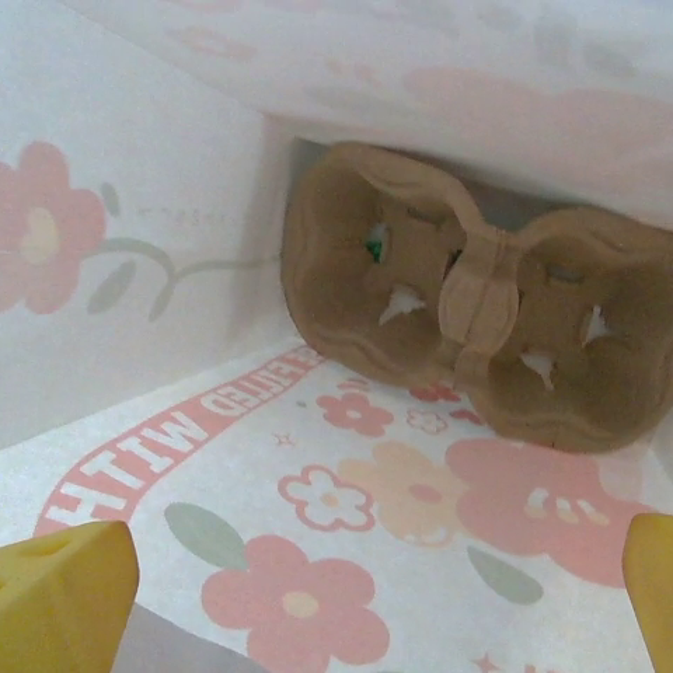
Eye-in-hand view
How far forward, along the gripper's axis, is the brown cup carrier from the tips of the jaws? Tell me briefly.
Approx. 18.3 centimetres.
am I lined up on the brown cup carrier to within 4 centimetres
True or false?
False
